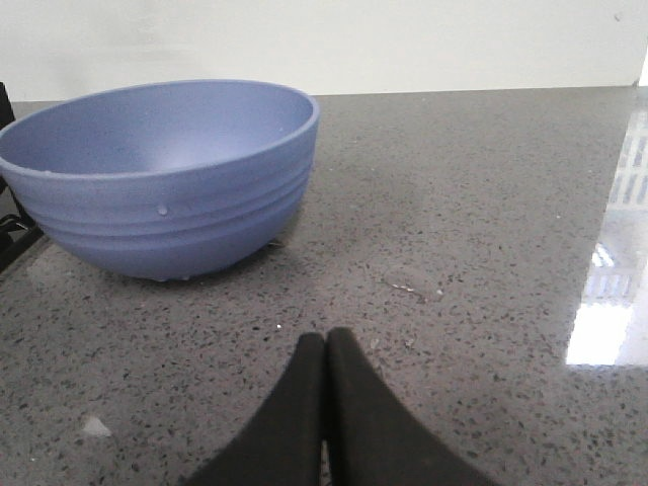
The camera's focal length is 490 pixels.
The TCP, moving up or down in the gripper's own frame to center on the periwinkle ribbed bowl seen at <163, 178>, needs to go 0.03 m up.
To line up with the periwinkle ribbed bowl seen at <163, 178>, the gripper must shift left.
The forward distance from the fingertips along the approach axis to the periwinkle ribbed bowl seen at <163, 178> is 0.08 m.
